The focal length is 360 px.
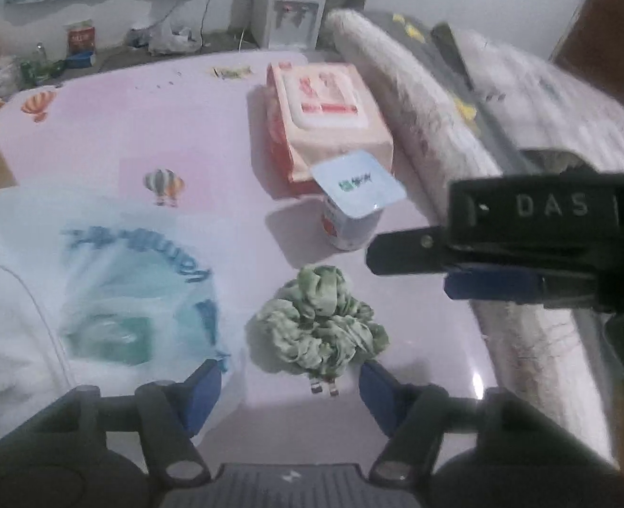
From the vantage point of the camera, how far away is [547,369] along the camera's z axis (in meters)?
0.230

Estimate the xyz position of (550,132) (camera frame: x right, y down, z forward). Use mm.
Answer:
(319, -167, 371)

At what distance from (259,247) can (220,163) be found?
0.109 metres

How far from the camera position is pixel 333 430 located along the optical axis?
8.88 inches

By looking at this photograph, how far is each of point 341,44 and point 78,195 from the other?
0.425 m

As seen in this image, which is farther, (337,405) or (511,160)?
(511,160)

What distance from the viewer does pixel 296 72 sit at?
367 mm

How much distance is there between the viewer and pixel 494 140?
0.353 m

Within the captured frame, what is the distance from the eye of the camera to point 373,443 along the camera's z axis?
22.4cm

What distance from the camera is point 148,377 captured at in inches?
6.41

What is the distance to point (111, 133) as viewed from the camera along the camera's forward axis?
0.346 metres

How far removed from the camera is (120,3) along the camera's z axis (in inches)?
42.98

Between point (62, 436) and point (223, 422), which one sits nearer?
point (62, 436)

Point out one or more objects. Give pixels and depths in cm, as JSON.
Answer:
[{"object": "ruffled green-and-white fabric scrunchie", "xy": [320, 326], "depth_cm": 23.5}, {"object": "small tub", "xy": [353, 207], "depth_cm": 25.2}, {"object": "flat rectangular wipes pack", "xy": [329, 117], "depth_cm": 32.7}]

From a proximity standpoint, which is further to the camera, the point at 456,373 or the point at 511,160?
the point at 511,160

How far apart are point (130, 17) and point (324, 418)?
172.5 centimetres

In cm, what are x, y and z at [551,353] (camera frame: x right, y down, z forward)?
(20.0, 7.7, 23.4)

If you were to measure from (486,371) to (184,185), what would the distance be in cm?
32.4
